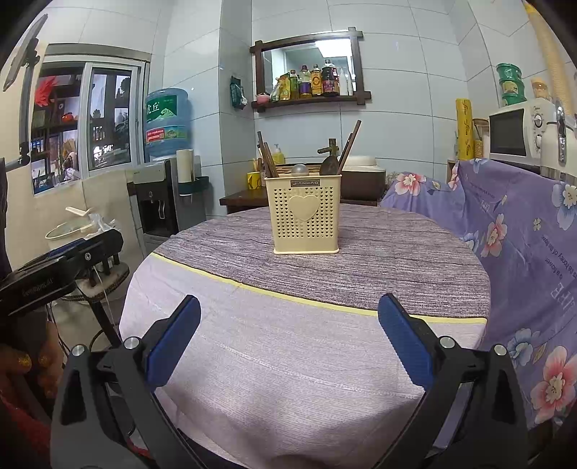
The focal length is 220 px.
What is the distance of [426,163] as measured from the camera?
44.56 inches

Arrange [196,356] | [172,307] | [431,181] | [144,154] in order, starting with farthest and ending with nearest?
[144,154]
[431,181]
[172,307]
[196,356]

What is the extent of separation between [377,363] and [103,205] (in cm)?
131.0

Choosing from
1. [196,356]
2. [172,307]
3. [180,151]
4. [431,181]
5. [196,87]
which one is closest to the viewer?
[196,356]

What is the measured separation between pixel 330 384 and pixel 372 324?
0.100 m

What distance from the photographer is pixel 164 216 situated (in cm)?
105.6

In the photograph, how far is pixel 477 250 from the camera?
63.8 centimetres

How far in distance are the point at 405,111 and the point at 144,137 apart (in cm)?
162.2

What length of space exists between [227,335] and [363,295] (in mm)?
195

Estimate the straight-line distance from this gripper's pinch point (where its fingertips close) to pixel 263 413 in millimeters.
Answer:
122

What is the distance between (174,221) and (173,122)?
538 mm

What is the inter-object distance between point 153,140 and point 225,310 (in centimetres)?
108.6

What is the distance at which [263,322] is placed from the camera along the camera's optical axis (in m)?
0.264

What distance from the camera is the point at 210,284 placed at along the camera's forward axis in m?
0.352

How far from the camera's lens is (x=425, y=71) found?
90.9 cm

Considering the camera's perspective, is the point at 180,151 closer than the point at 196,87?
Yes

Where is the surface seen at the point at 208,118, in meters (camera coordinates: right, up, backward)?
(-0.455, 0.640, -1.071)

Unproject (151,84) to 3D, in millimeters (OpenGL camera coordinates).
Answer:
(-908, 978, -1001)

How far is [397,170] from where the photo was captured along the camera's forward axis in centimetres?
121.6

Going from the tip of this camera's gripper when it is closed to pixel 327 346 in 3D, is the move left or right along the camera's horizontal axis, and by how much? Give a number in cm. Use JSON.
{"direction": "right", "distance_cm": 4.1}

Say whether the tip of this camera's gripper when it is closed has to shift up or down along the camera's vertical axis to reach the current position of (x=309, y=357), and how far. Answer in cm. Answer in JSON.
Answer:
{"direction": "down", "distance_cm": 9.4}

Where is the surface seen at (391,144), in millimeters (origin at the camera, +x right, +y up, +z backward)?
(620, 535, -1175)

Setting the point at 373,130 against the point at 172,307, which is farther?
the point at 373,130

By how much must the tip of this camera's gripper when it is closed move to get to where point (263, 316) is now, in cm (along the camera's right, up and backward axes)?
(-3.5, -7.3, -14.6)

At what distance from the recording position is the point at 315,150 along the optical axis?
1.343 meters

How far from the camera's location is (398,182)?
85.8cm
